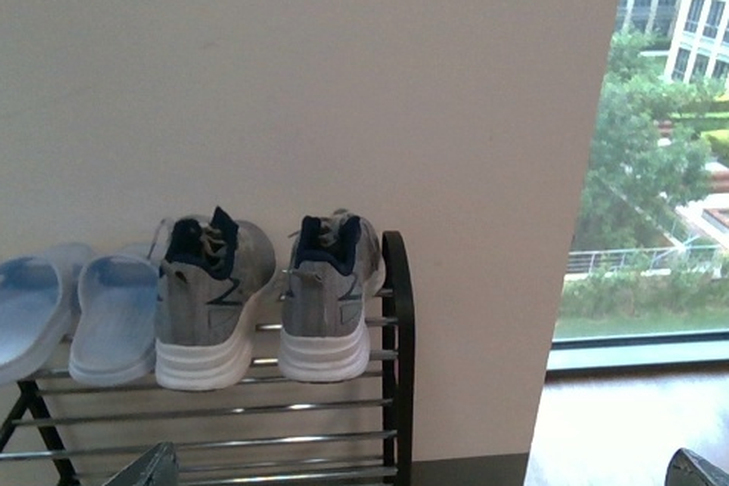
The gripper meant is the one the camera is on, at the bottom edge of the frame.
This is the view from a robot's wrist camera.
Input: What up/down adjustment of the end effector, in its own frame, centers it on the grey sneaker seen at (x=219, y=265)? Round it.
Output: In the gripper's own frame, the vertical correction needed to align with the grey sneaker seen at (x=219, y=265) is 5 in down.
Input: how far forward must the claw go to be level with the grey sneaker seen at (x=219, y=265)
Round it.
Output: Depth-wise, along the approach, the grey sneaker seen at (x=219, y=265) lies in front of the fingers by 16 in.
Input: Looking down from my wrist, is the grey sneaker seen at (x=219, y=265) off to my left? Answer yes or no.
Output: yes
